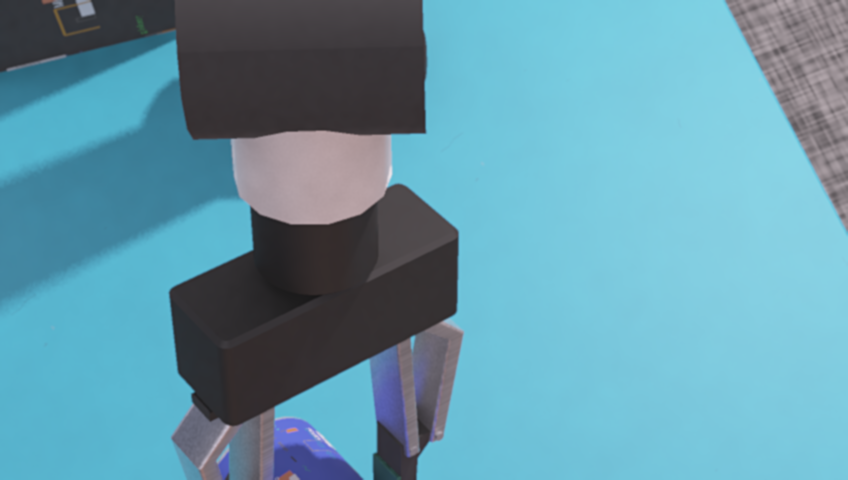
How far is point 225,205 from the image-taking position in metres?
1.329

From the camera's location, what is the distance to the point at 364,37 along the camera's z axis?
67.6 cm

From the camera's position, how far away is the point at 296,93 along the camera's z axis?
68.5 centimetres

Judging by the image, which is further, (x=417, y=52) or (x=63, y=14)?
(x=63, y=14)

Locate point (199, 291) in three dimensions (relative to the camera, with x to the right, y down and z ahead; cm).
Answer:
(-9.1, 2.1, 77.4)

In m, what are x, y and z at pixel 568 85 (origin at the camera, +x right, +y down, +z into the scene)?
(0.102, -0.110, 1.359)

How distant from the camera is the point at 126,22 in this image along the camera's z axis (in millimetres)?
1350

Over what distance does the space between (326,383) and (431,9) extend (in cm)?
29.0

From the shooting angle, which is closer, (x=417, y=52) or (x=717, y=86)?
(x=417, y=52)

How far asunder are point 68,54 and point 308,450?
21.78 inches

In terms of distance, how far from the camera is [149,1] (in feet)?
4.370

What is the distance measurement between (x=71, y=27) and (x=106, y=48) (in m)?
0.044

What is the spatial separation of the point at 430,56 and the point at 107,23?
0.229 meters

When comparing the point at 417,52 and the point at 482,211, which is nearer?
the point at 417,52

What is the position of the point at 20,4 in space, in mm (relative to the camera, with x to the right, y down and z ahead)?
(-272, -159, 1291)

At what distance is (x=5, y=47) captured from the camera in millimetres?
1337

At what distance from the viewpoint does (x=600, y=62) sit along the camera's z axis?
136.6cm

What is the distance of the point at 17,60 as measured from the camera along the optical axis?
4.456 ft

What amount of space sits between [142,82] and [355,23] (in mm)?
712

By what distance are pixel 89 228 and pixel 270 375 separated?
1.894ft

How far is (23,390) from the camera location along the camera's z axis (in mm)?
1282
